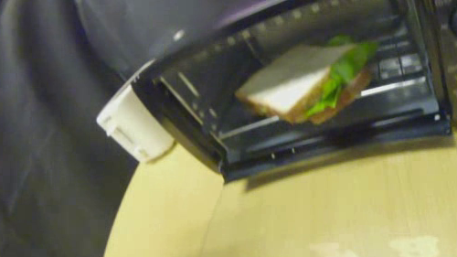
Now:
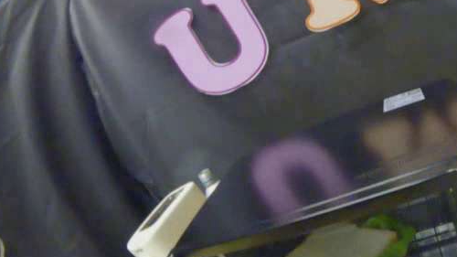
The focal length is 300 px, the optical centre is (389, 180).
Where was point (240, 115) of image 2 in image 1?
out of view
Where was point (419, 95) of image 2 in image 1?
out of view
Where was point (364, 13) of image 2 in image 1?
out of view
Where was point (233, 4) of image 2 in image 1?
out of view
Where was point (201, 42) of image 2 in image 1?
out of view
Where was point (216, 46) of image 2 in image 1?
out of view
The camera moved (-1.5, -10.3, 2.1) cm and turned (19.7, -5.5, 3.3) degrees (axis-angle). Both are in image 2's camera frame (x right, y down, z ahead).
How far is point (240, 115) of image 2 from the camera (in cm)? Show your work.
In image 1: out of view, so can't triangulate
Estimated depth: about 65.8 cm
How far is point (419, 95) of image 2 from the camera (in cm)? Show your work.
In image 1: out of view, so can't triangulate
Estimated depth: about 32.9 cm
